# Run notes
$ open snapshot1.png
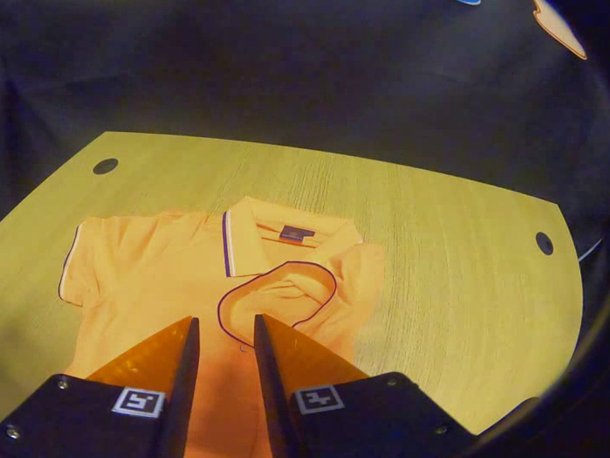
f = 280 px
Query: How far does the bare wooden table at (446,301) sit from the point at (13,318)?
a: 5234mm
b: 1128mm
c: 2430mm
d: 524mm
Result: d: 524mm
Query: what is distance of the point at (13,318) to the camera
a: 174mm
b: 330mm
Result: a: 174mm
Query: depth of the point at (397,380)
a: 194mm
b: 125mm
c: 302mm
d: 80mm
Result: d: 80mm
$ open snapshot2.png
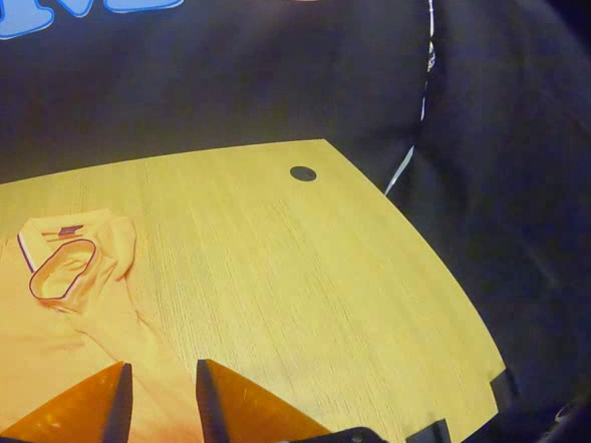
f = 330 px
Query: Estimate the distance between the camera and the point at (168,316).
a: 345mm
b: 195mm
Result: a: 345mm
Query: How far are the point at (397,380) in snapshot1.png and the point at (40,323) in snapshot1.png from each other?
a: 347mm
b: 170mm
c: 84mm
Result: a: 347mm
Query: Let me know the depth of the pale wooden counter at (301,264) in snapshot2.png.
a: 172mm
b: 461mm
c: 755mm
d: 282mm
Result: b: 461mm
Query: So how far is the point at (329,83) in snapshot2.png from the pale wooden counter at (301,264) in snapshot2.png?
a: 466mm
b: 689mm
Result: a: 466mm
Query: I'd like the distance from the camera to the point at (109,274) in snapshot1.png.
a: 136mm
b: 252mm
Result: b: 252mm
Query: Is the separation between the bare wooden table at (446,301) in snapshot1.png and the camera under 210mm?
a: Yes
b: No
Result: b: No
